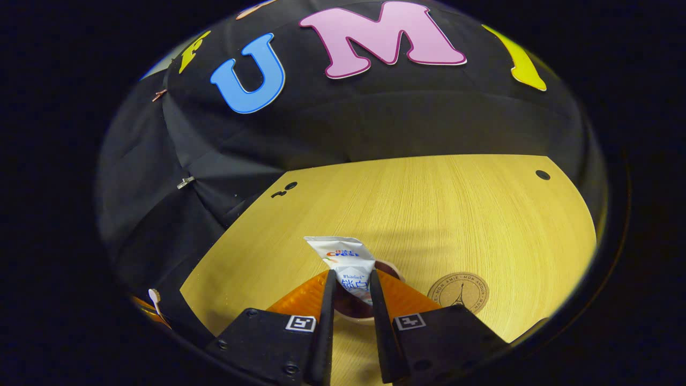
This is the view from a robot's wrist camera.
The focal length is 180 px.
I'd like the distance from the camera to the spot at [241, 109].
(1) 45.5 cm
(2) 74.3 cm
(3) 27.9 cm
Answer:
(1) 45.5 cm
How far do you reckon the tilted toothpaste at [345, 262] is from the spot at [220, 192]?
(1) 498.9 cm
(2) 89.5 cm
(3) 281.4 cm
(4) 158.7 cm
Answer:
(2) 89.5 cm
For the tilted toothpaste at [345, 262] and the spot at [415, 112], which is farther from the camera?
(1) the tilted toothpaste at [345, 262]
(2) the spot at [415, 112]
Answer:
(2) the spot at [415, 112]
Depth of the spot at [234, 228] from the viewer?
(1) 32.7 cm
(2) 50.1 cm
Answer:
(2) 50.1 cm
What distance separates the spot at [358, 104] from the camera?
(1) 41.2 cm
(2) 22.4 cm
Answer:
(1) 41.2 cm
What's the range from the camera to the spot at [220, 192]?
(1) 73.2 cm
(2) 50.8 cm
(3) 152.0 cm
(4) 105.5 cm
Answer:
(1) 73.2 cm
